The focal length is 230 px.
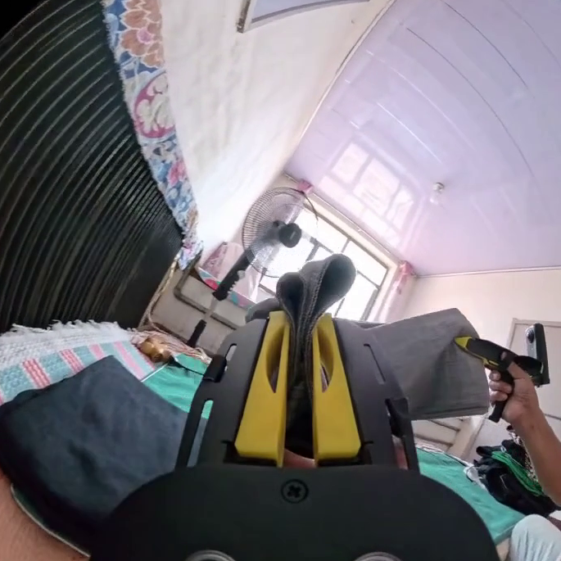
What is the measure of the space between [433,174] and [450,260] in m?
1.974

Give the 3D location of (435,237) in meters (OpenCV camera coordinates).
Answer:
(2.797, -0.883, 3.647)

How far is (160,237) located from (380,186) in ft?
12.063

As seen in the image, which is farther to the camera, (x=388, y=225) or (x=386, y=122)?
(x=388, y=225)

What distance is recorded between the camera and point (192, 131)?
2.951 feet

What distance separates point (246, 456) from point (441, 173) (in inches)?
147.10

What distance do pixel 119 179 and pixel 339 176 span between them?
3.971 m

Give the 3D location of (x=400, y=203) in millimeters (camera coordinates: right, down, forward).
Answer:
(2022, -1380, 3564)

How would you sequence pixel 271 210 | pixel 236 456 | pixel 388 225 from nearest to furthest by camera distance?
pixel 236 456
pixel 271 210
pixel 388 225

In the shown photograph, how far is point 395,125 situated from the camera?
8.087 feet

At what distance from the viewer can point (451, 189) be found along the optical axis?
2684 millimetres

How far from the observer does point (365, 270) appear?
4.823m

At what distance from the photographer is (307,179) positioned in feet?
14.049

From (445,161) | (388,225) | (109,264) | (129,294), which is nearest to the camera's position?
(109,264)

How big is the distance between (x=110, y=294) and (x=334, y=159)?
151.17 inches

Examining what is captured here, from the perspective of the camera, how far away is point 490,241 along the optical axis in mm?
2835

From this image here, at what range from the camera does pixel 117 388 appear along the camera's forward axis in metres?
0.383

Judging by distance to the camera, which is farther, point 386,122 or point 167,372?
point 386,122

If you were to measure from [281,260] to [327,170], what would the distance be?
3113 mm

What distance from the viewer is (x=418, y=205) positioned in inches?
132.17

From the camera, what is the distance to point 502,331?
8.497 feet

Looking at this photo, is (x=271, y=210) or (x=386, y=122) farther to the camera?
(x=386, y=122)

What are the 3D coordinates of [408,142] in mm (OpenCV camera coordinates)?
(1648, -1932, 2554)
